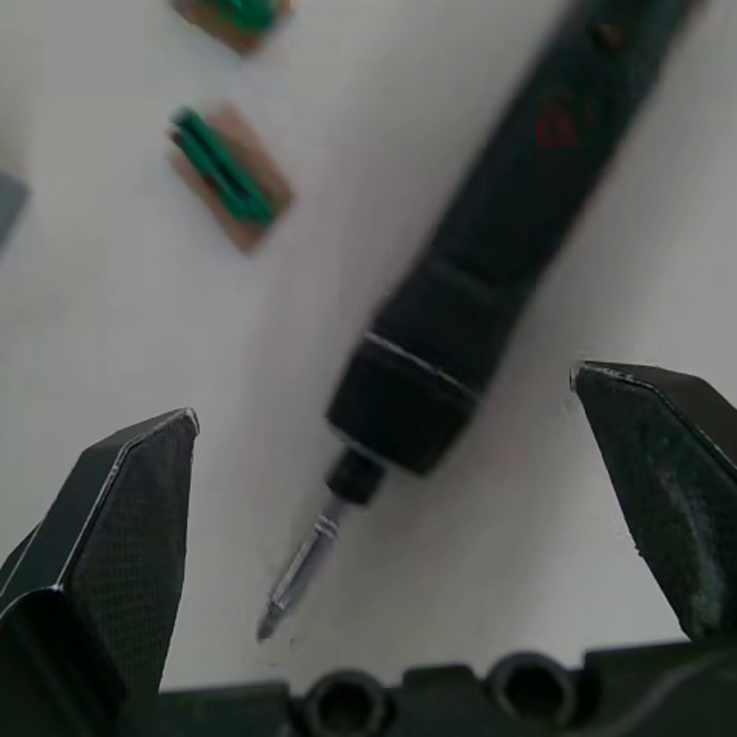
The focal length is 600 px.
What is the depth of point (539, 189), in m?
0.152
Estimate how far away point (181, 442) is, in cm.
10.1
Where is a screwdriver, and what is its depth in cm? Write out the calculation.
Location: (423, 364)
Opposite edges: (407, 277), (507, 336)
Size in pixels = sqrt((507 - 407)**2 + (336 - 277)**2) = 116 px
Actual size ~ 3.1 cm
Depth = focal length * actual size / size in pixels = 600 * 3.1 / 116 = 16.0 cm
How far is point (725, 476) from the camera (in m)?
0.065
